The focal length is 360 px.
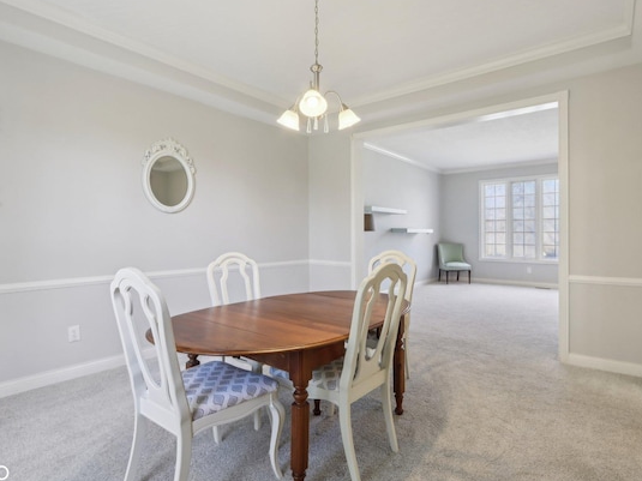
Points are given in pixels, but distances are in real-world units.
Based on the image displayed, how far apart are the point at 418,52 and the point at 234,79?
1.71 metres

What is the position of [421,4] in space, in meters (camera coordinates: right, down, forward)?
(0.65, -1.51, 2.25)

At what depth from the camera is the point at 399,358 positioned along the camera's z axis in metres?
2.16

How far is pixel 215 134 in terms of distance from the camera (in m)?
3.71

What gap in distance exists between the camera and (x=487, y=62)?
116 inches

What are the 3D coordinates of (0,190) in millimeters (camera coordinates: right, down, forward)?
(-2146, -338, 2550)

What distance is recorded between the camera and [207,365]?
1.82 metres

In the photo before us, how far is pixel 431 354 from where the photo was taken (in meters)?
3.18

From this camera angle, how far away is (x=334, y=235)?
4.44 m

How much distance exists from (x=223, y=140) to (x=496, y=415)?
11.1 feet

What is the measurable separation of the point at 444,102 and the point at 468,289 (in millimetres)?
4308

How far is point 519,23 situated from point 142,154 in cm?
311

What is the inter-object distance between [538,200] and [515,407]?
19.7 ft

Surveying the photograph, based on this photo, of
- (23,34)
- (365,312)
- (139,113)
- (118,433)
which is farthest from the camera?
(139,113)

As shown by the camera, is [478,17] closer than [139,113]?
Yes

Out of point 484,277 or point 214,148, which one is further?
point 484,277

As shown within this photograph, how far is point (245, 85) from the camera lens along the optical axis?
11.6 feet

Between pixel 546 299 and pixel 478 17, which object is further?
pixel 546 299

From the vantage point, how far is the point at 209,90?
11.0 feet

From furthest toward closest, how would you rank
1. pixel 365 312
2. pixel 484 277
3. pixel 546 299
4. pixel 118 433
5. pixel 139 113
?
pixel 484 277, pixel 546 299, pixel 139 113, pixel 118 433, pixel 365 312

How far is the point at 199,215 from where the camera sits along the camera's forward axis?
11.8 ft

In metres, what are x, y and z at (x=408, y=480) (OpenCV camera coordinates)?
(0.39, 1.07, 1.56)

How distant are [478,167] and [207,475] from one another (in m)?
7.57
